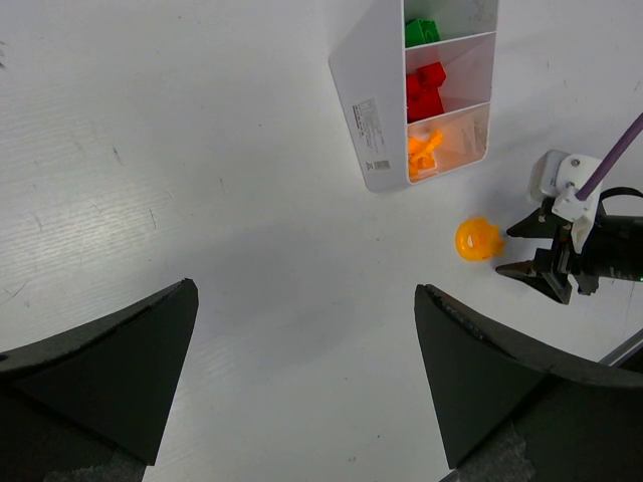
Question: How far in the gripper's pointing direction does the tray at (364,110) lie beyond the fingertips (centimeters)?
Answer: 23.7 centimeters

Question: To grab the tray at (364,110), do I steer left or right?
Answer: right

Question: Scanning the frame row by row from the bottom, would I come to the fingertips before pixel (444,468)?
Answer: no

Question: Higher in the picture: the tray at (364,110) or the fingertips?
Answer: the tray at (364,110)

